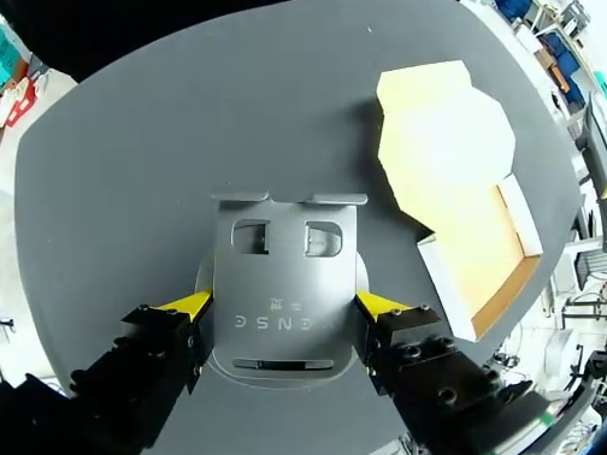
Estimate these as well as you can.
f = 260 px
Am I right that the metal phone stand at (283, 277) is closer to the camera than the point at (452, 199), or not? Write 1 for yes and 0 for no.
1
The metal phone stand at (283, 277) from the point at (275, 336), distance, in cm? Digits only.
2.5
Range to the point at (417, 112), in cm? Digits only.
23.1
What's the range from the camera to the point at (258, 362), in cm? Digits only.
9.7
